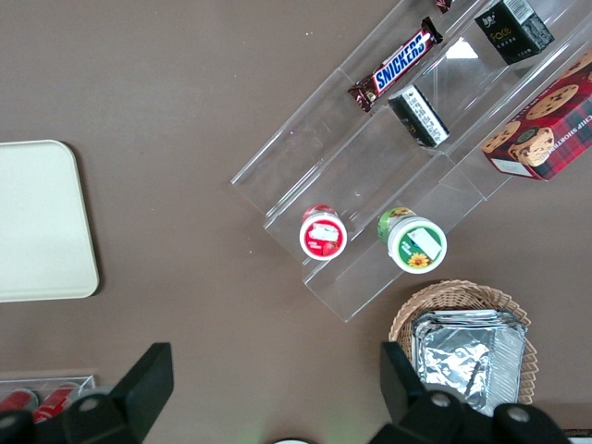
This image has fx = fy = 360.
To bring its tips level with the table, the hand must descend 430 mm.
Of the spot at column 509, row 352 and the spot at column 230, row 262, the spot at column 230, row 262 is lower.
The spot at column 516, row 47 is 126 mm above the table.
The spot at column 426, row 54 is 43 mm above the table.
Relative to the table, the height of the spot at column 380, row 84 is 45 mm.
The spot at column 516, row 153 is 221 mm above the table.
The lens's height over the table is 569 mm.
